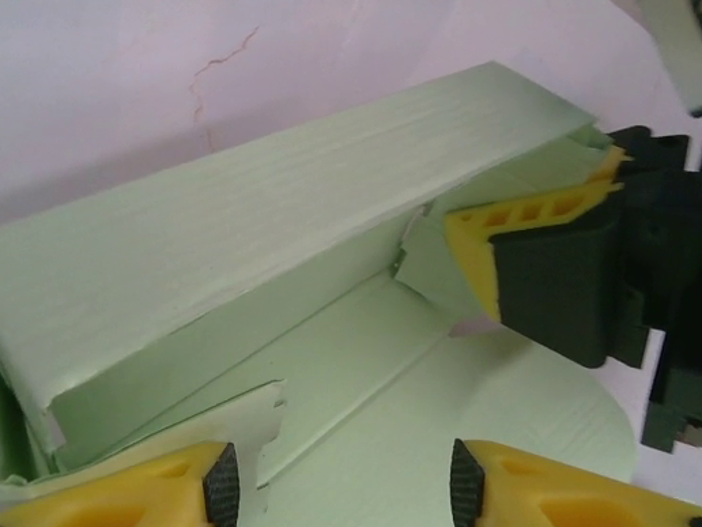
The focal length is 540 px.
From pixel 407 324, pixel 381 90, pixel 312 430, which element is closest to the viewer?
pixel 312 430

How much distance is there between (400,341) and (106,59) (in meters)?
0.189

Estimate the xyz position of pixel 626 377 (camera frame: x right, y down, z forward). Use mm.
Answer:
(135, 56, 264)

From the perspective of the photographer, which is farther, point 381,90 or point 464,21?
point 464,21

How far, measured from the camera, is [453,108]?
14.5cm

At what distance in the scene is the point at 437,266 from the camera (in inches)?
8.62

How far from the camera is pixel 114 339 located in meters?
0.082

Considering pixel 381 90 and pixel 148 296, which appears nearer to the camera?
pixel 148 296

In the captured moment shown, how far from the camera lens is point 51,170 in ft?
0.679

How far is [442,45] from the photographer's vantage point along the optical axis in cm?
36.9

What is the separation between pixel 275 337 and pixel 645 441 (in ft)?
0.417

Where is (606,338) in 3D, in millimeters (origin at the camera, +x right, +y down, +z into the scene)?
(79, 23, 168)

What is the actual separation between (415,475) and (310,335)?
0.065m

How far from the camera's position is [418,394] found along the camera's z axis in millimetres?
215

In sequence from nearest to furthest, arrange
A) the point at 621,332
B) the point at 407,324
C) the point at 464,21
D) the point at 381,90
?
the point at 621,332
the point at 407,324
the point at 381,90
the point at 464,21

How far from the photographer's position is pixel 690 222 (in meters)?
0.135

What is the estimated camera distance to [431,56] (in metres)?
0.357

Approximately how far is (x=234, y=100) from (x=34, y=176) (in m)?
0.102

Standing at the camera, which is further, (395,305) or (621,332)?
(395,305)

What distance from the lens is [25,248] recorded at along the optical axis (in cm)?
9.1

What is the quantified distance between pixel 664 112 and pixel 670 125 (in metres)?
0.017

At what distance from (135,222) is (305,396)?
11.5cm

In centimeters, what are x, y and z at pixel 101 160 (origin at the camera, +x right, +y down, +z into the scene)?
(-10.4, -4.3, 21.9)
